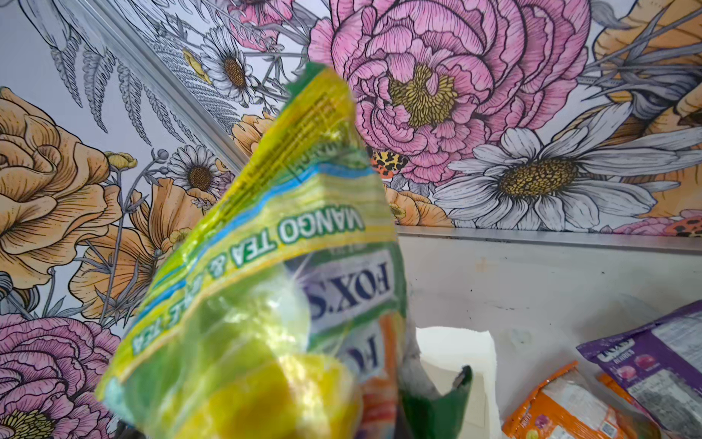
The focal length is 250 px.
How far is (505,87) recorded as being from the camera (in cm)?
34.0

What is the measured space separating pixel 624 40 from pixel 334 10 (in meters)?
0.316

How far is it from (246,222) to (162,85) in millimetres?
640

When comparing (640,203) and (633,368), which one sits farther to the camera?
(640,203)

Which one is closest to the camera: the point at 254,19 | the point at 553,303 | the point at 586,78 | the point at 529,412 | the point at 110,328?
the point at 586,78

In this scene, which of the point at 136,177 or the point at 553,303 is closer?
the point at 553,303

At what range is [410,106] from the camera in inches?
15.91

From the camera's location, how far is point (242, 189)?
66mm

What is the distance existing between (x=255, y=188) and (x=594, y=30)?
38.2 centimetres

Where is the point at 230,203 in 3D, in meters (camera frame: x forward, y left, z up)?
(0.066, 0.031, 0.004)

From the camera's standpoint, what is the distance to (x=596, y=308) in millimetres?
395

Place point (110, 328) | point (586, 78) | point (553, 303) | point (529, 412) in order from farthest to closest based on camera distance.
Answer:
point (110, 328), point (553, 303), point (529, 412), point (586, 78)

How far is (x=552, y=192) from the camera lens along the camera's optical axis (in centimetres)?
43.4

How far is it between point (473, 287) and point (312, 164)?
20.00 inches

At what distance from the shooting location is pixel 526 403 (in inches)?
13.52

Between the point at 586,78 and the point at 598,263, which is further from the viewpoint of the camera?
the point at 598,263

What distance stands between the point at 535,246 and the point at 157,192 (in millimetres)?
763

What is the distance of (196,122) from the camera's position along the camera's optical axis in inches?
23.03

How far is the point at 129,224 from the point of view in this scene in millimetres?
487

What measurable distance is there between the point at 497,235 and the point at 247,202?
58.0 cm

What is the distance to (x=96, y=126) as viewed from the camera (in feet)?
1.482

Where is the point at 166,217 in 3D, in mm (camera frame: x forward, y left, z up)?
(542, 398, 4)

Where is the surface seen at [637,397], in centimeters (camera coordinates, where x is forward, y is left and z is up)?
(29.9, -34.6, -20.0)
